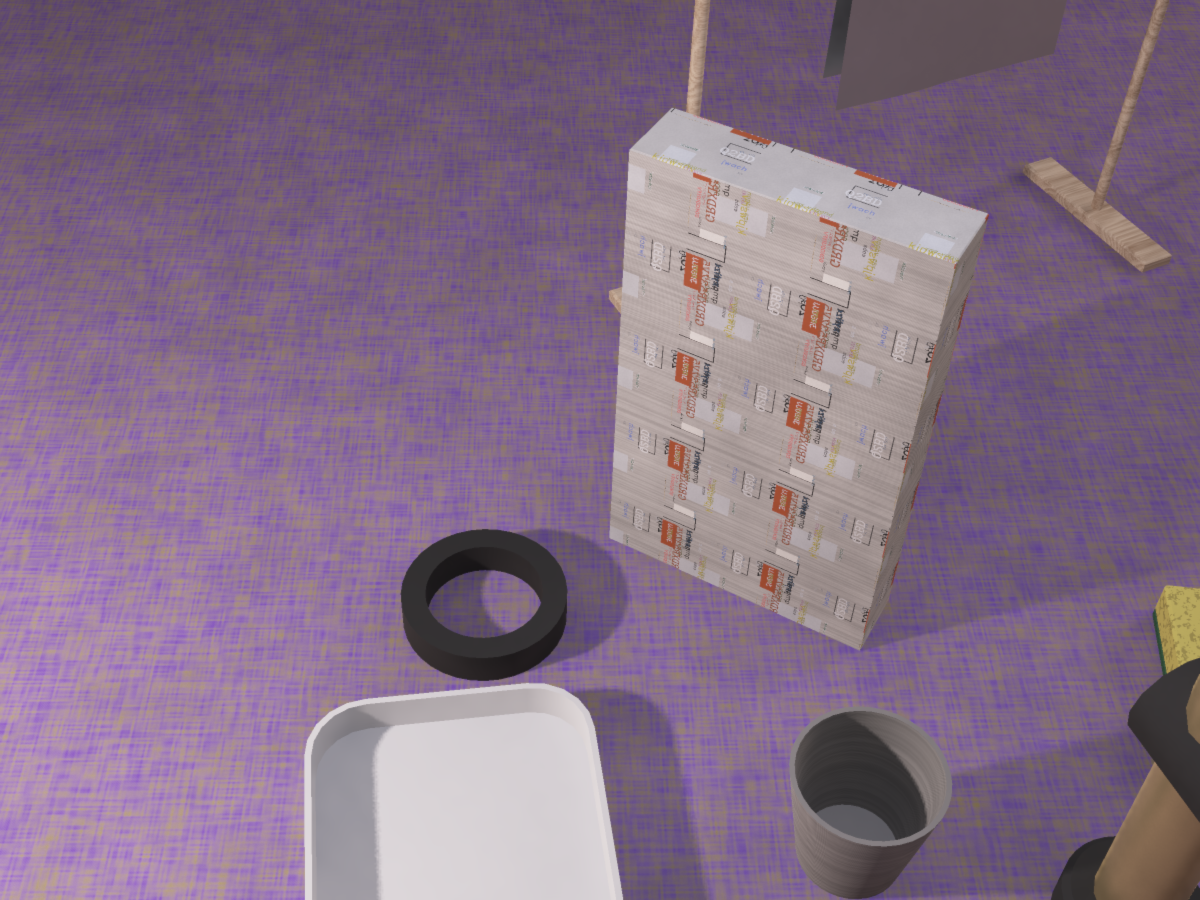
[request] How far away from the viewer does the box at x=780, y=367 sit?
[reply] 86.1cm
[request] What distance separates the cup at x=864, y=798 from the camera?
[reply] 89.0cm
[request] How big is the depth gap between the spot at pixel x=468, y=541 and the spot at pixel x=820, y=298?
[reply] 19.2cm
[request] Need to know the nearer one: the spot at pixel x=943, y=808 or the spot at pixel x=437, y=458.
[reply] the spot at pixel x=943, y=808
[request] For the log: distance between the box at x=780, y=367 and the cup at x=864, y=798?
[reply] 26.0cm
[request] Work out how far the spot at pixel x=949, y=435 is from the camera's viewpoint.
[reply] 112.7cm
